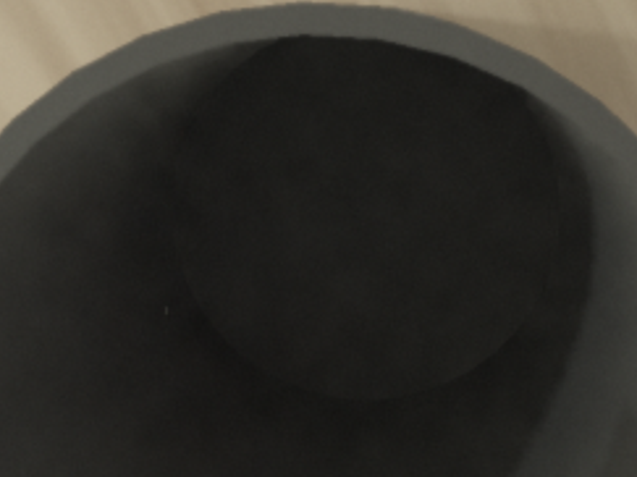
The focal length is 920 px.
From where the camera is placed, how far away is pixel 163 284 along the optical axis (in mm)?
185

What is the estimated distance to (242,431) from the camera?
17.5cm

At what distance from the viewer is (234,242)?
196mm

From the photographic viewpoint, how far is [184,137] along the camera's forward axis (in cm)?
19.0

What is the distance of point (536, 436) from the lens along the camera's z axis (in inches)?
6.00

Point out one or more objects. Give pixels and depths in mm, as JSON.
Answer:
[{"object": "mug", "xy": [318, 342], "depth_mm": 199}]
